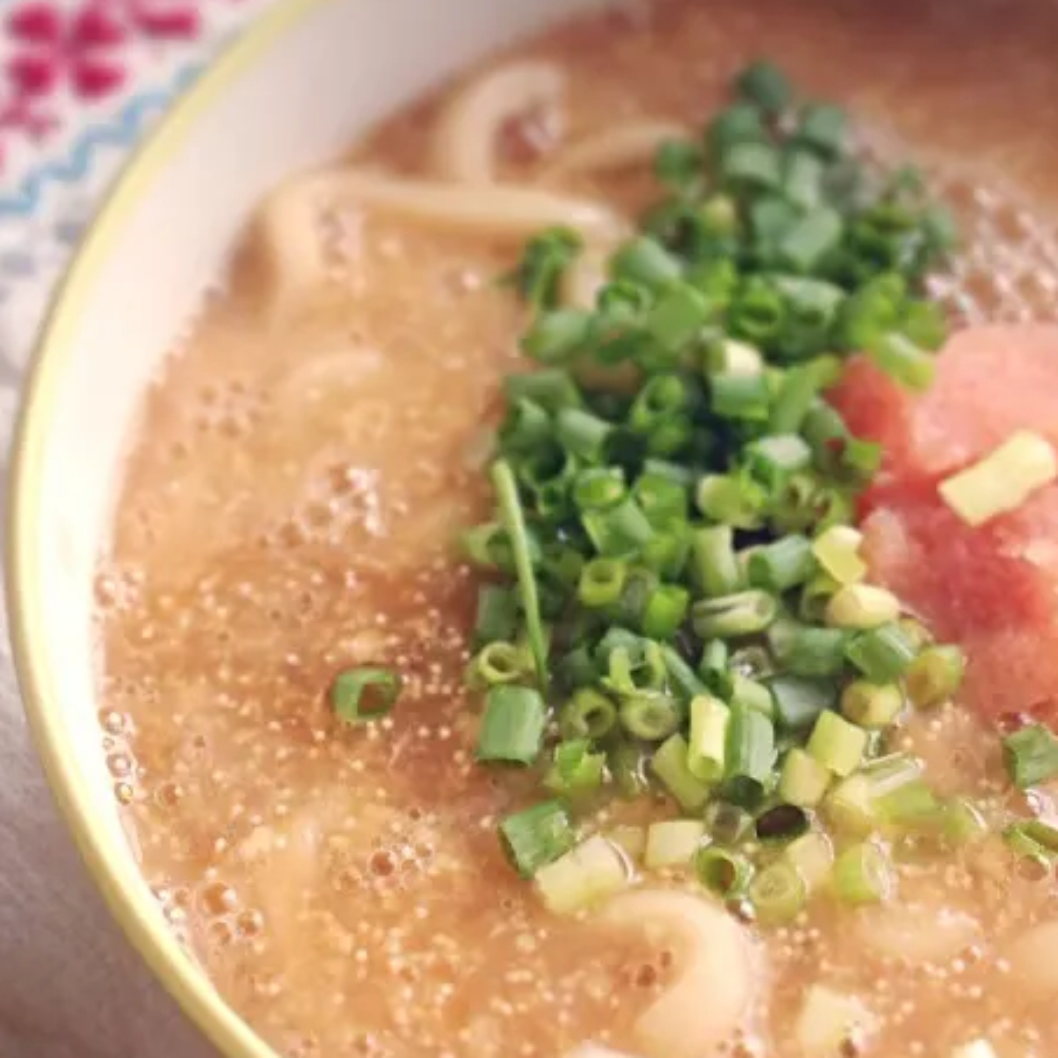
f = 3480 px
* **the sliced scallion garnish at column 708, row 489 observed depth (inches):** 14
